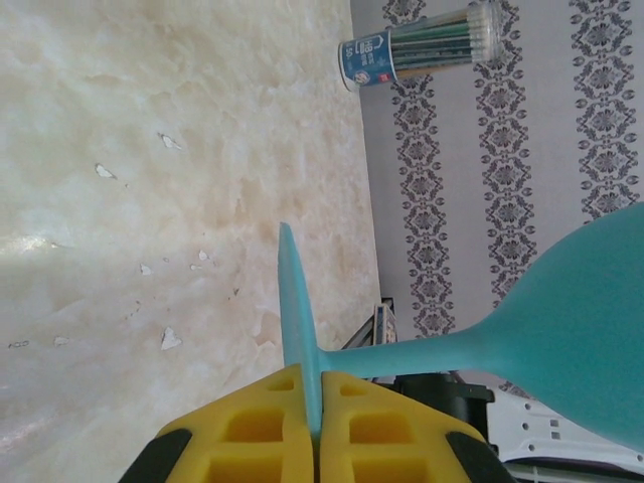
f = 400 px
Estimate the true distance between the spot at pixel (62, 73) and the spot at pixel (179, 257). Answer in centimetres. 10.9 cm
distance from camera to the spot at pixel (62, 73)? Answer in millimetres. 177 mm
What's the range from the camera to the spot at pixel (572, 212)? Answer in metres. 0.592 m
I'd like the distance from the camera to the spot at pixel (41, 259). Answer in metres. 0.163 m
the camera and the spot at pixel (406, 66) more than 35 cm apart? yes
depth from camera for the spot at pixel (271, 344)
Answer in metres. 0.324 m
